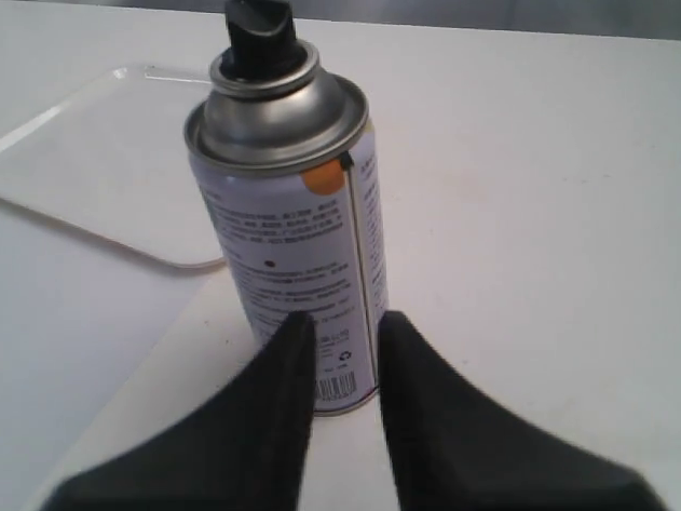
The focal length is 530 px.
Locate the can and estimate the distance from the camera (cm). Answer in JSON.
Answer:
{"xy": [285, 211], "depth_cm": 15.4}

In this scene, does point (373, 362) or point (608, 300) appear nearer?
point (373, 362)

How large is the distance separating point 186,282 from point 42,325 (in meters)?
0.078

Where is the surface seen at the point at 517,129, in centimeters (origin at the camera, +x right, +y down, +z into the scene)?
(13.4, -9.6, 40.2)

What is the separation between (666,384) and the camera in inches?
9.67

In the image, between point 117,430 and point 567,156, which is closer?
point 117,430

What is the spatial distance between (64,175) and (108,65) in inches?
7.49

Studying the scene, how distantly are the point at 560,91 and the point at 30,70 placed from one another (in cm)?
50.4

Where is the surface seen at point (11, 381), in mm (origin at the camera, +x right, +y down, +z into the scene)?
(-163, 62, 268)

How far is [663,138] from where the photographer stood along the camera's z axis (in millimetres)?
380

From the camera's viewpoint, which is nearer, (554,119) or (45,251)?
(45,251)

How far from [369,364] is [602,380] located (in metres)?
0.111

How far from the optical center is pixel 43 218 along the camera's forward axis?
1.177 feet

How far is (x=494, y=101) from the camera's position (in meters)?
0.435

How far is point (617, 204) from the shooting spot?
33.4 centimetres

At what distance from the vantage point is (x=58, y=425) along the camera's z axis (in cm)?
25.0

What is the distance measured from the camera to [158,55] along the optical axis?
1.762ft

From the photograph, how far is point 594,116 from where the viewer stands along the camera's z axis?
1.336ft
